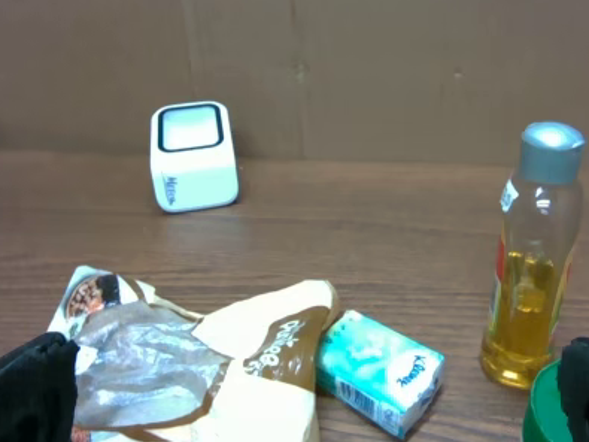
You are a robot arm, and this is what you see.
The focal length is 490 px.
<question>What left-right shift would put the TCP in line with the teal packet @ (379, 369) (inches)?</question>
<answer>right by 1.2 inches</answer>
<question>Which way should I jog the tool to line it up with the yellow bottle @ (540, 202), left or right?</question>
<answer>right</answer>
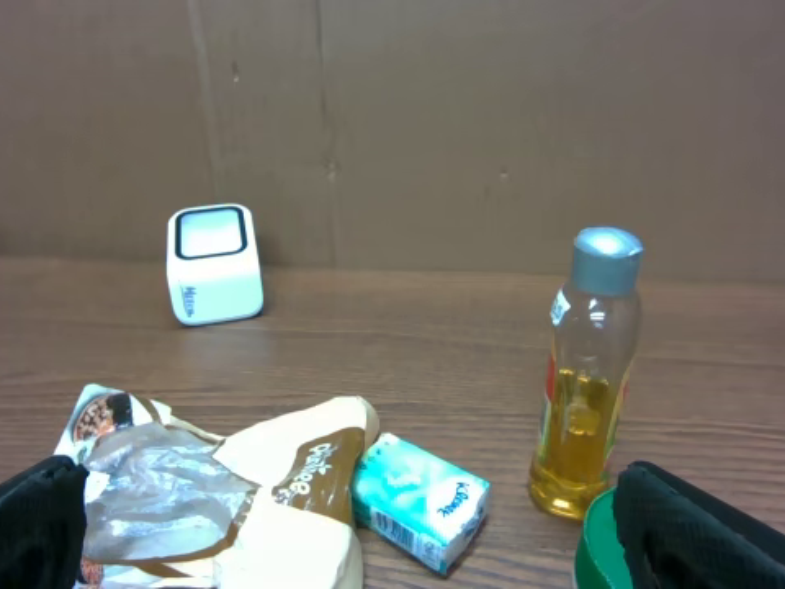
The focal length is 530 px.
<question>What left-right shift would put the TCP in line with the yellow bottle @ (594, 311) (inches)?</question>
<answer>right by 4.5 inches</answer>
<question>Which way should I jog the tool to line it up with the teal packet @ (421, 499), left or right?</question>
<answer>right</answer>
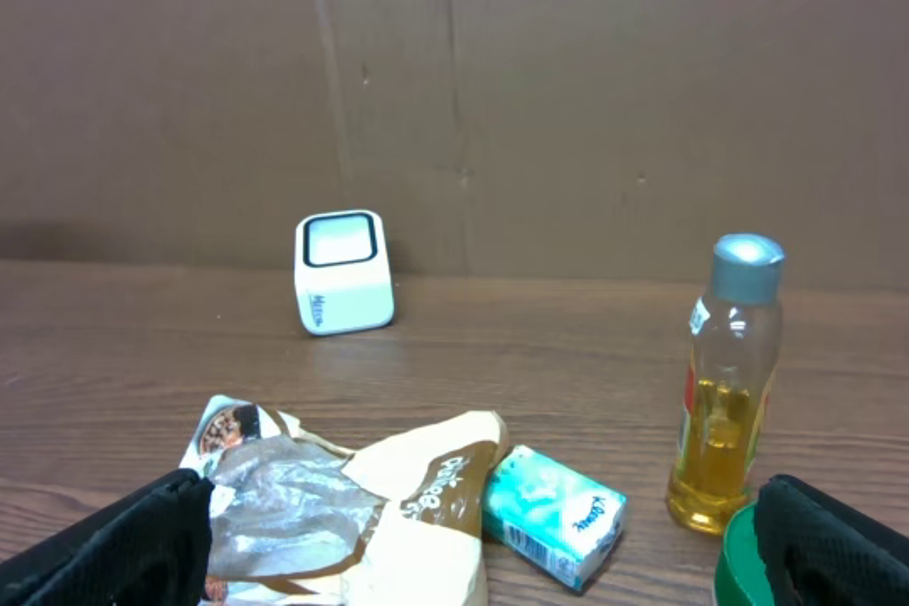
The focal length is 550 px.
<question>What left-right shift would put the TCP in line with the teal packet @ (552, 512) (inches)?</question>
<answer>right by 1.2 inches</answer>
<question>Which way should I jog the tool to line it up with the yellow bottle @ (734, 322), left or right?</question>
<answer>right</answer>
